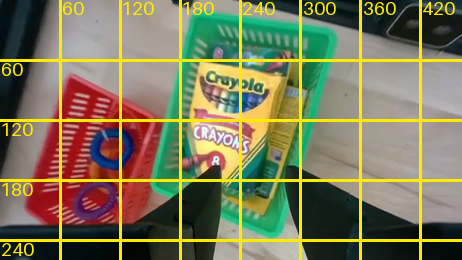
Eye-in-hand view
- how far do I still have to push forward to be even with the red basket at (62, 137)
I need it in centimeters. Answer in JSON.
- {"answer_cm": 13.1}
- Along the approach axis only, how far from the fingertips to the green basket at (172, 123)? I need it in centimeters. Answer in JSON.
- {"answer_cm": 8.4}
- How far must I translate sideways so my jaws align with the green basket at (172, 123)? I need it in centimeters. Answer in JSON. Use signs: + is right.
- {"right_cm": -6.0}
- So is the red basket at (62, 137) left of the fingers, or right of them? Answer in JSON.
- {"answer": "left"}
